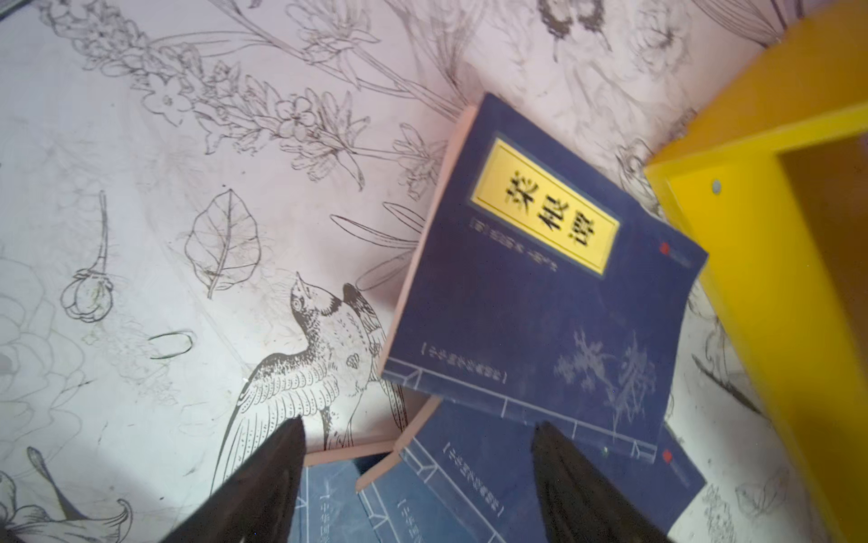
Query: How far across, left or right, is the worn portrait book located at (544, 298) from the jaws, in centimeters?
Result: 7.0 centimeters to the right.
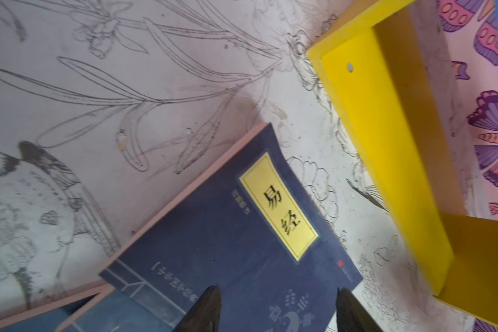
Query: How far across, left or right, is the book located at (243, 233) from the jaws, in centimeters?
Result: 2.4 centimeters to the left.
